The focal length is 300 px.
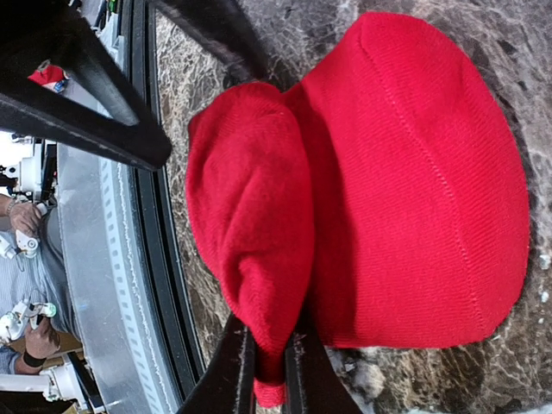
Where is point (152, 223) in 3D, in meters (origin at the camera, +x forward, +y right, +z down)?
(0.170, -0.070, 0.010)

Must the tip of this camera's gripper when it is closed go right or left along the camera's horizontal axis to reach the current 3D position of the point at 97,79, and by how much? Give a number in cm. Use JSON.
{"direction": "left", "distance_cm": 5.8}

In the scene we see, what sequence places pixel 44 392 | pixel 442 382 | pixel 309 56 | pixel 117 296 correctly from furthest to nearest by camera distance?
1. pixel 44 392
2. pixel 117 296
3. pixel 309 56
4. pixel 442 382

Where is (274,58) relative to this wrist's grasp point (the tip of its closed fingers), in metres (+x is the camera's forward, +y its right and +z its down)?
(0.015, 0.001, -0.083)

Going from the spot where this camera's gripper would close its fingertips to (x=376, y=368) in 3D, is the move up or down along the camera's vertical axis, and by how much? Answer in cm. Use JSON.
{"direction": "down", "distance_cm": 1.9}

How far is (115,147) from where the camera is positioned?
74 mm

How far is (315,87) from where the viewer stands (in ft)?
0.256

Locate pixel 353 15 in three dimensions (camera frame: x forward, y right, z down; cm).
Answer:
(7.3, 2.6, -5.7)

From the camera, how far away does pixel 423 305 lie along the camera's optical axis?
0.194ft

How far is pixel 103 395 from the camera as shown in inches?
17.55

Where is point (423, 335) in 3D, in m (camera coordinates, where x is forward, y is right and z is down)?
(0.060, 0.037, 0.031)

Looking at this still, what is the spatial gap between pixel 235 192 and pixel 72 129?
0.047 m

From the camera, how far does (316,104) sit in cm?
7.8

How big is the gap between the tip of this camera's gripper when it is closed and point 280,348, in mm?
19

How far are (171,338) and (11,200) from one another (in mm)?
841

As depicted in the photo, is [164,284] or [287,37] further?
[164,284]

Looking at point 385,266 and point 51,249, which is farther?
point 51,249

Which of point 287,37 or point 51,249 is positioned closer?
point 287,37

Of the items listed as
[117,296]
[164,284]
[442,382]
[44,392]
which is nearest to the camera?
[442,382]

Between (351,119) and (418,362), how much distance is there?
0.222 ft

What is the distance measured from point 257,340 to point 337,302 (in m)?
0.025

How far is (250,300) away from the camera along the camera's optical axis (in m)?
0.064

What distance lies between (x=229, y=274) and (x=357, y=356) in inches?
1.94

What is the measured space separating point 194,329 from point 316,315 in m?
0.093

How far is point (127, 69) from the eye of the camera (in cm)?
20.0

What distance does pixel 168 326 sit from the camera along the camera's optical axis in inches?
6.63

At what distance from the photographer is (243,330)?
0.203 ft
